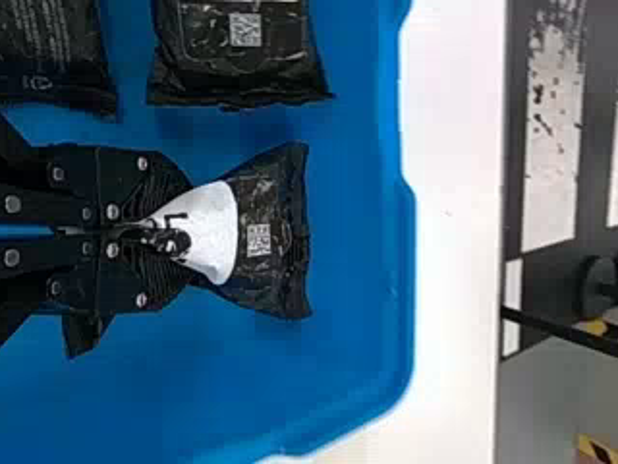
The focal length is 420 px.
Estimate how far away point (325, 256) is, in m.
0.246
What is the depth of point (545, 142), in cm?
169.6
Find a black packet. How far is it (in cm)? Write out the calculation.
Pixel: (238, 62)
Edges: (155, 55), (317, 55)
Size in the image = 317 - 155 = 162 px
Real size ~ 7.5 cm
Depth = focal length * real size / size in the image = 420 * 7.5 / 162 = 19.4 cm
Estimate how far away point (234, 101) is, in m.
0.208
